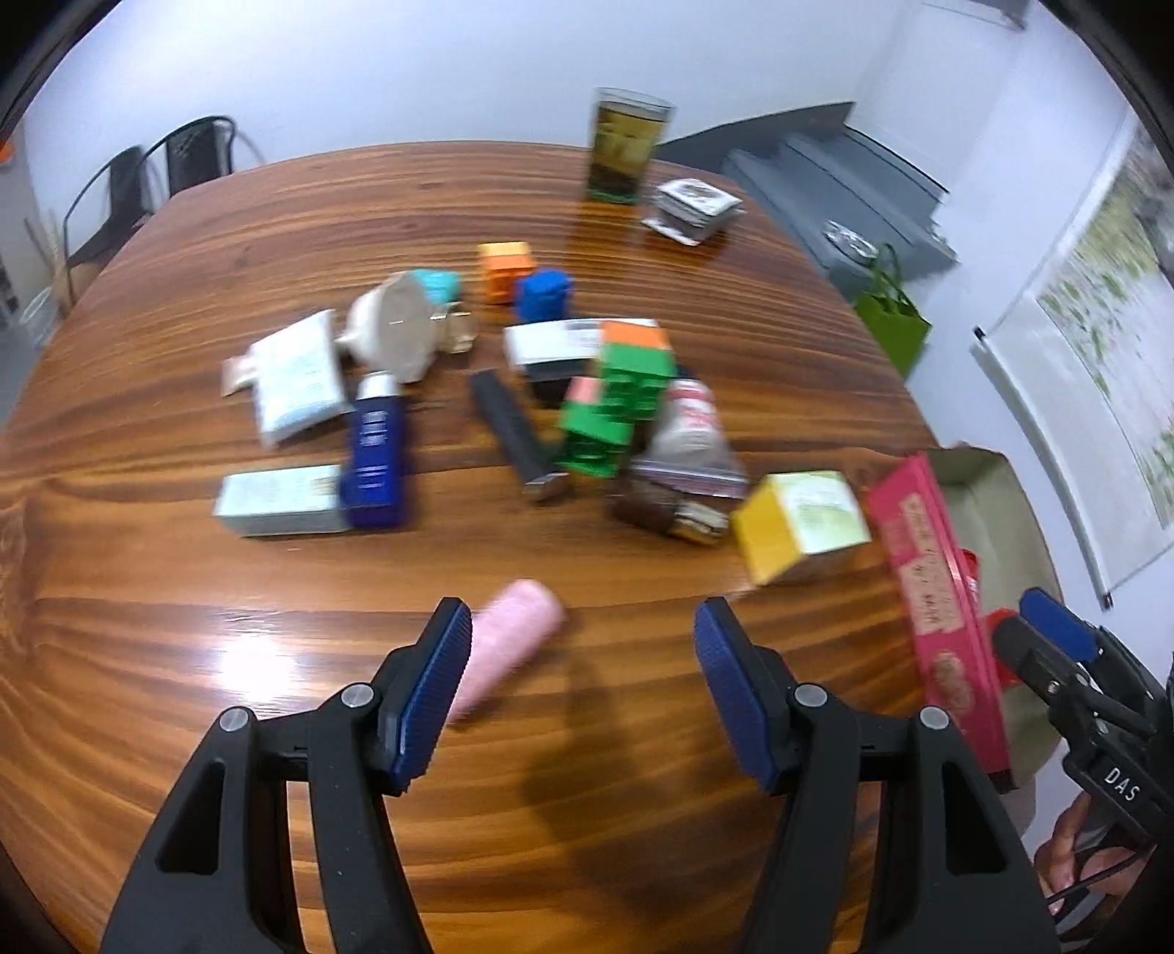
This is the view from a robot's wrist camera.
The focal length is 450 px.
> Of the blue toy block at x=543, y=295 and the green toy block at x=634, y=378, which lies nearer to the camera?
Going with the green toy block.
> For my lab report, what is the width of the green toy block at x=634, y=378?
Looks like 0.031 metres.
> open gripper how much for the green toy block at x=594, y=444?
It measures about 0.032 metres.
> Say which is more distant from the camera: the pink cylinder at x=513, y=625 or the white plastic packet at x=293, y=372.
Farther: the white plastic packet
